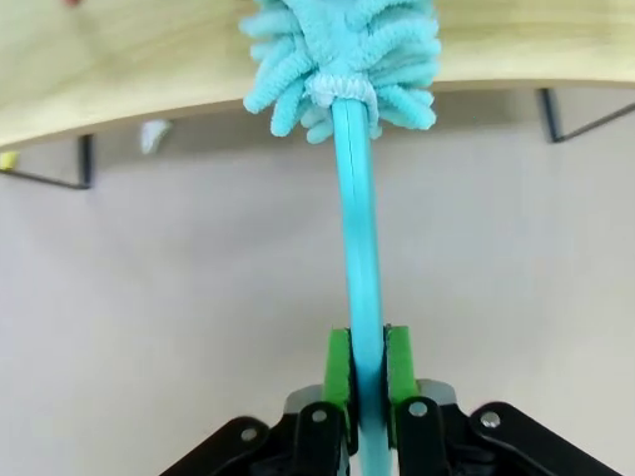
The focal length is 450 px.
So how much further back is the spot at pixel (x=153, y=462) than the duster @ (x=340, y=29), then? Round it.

about 0.22 metres

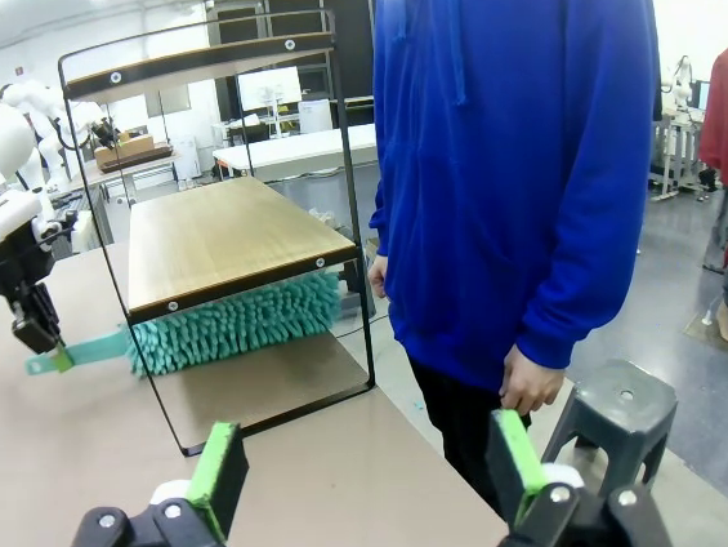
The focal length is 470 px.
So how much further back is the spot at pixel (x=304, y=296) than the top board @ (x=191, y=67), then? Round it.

about 0.28 metres

